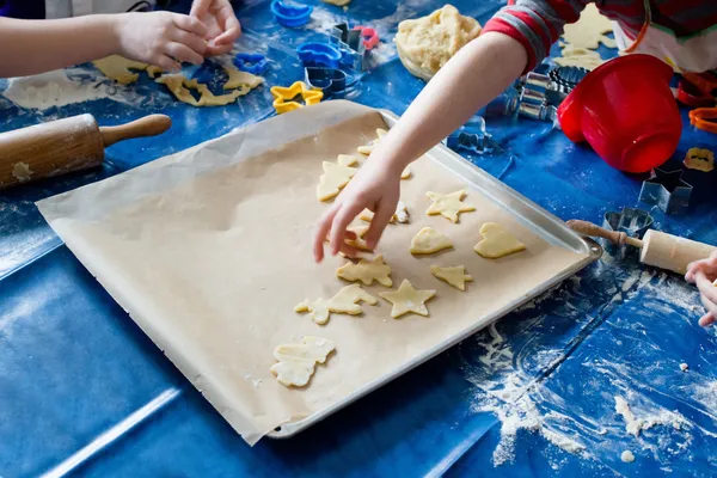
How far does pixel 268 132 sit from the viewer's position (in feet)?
3.52

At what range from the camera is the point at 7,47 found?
110 centimetres

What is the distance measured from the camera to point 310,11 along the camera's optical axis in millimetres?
1451

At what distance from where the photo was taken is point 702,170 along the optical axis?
115cm

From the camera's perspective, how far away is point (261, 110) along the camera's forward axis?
1.22 meters

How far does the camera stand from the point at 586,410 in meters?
0.77

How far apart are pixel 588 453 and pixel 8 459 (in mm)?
594

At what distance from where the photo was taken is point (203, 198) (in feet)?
3.15

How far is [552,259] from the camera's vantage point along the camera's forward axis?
2.99ft

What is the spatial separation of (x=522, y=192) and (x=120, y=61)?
77 centimetres

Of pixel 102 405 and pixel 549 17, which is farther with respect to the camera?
pixel 549 17

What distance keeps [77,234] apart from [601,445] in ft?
2.21

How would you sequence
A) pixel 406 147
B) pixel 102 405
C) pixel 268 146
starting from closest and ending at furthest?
pixel 102 405, pixel 406 147, pixel 268 146

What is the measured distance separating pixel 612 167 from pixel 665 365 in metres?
0.43

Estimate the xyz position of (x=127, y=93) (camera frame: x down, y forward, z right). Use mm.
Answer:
(-259, 1224, -412)

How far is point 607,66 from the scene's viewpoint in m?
1.09

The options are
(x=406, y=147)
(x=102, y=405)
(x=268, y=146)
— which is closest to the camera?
(x=102, y=405)

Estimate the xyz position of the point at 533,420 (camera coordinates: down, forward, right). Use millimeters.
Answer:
(199, 754, 192)

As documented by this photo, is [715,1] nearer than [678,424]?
No

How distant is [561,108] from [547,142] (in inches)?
2.5

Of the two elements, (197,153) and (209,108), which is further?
(209,108)

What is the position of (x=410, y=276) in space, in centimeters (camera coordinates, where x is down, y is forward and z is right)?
(5, 89, 7)

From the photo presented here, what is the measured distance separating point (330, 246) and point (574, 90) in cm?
55
